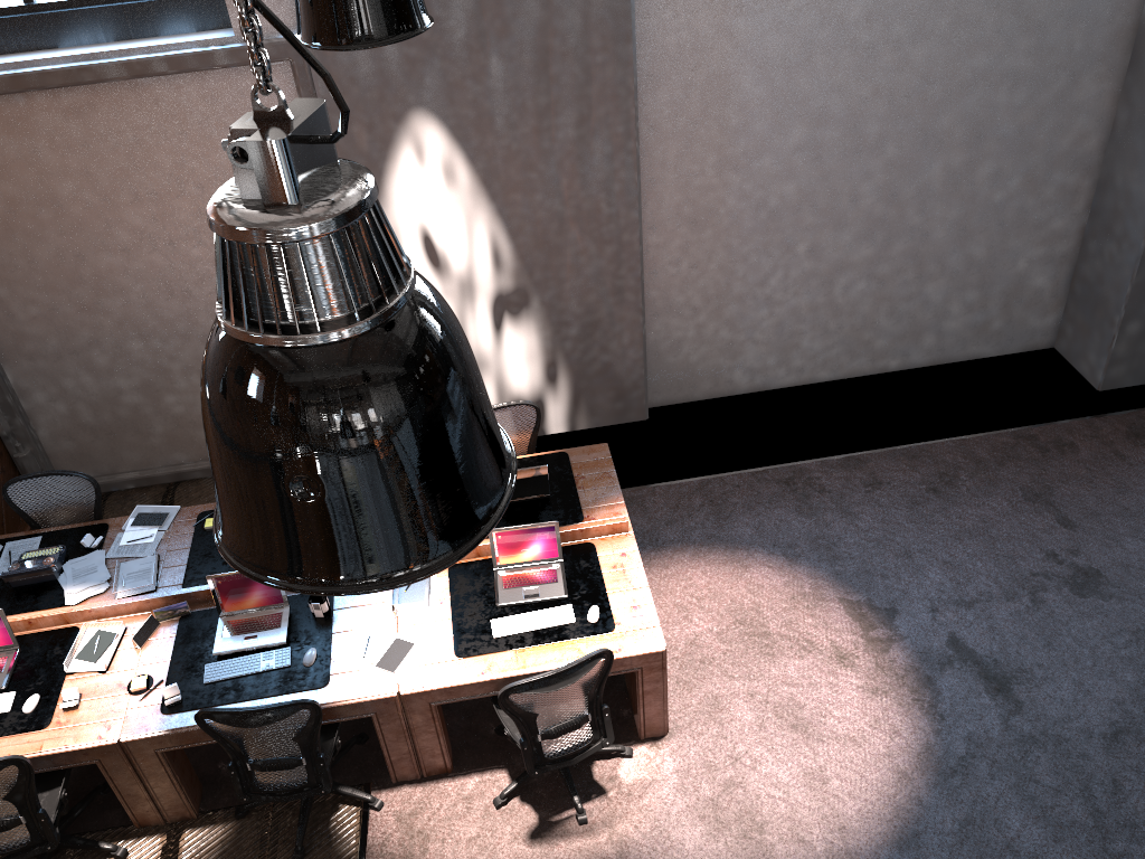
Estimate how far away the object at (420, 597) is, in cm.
545.9
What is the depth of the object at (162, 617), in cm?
540.9
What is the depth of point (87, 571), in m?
5.796
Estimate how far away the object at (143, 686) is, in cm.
510.5
